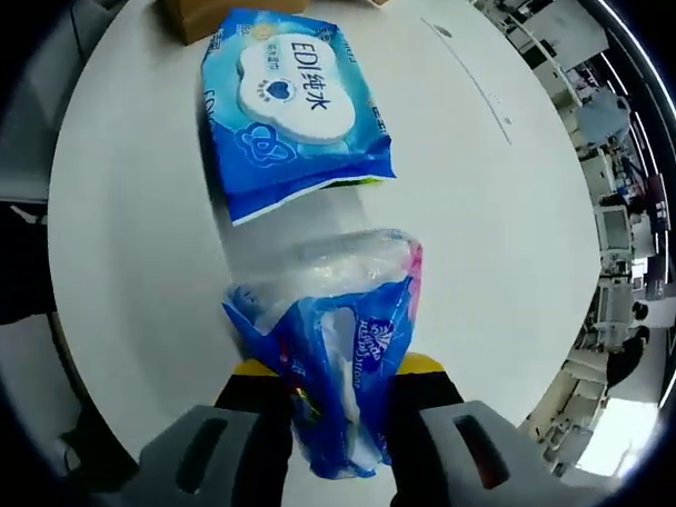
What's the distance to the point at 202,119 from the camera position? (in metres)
around 0.139 m

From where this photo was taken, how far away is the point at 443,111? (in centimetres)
around 20.6 cm

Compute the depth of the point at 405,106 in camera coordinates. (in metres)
around 0.191 m

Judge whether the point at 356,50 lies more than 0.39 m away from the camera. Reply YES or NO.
NO

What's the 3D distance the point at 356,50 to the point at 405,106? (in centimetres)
around 9.0 cm

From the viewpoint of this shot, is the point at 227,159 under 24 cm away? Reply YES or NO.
YES

